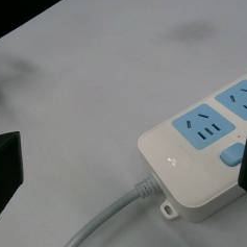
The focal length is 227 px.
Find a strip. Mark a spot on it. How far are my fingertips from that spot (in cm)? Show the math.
Where the fingertips would meet: pixel (124, 134), depth ≈ 11.2 cm
Strip: pixel (246, 126), depth ≈ 16.1 cm
Forward = object depth − fingertip depth = 16.1 − 11.2 = 4.9 cm
Right of the fingertips ≈ 9.1 cm
Down from the fingertips ≈ -0.3 cm
Straight-line distance = √(forward² + right² + down²) = √(4.9² + 9.1² + (-0.3)²) = 10.3 cm
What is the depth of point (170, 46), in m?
0.302
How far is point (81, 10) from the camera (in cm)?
48.9
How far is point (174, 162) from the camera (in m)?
0.161
